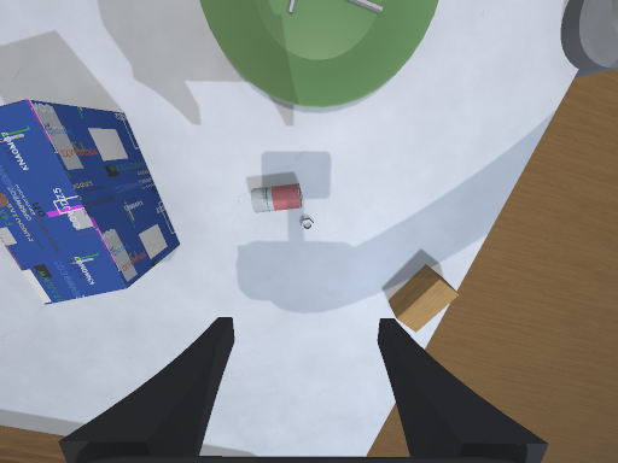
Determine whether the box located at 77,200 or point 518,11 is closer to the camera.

the box located at 77,200

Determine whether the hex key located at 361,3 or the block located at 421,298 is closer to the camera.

the hex key

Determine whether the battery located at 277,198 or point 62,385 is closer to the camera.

the battery located at 277,198

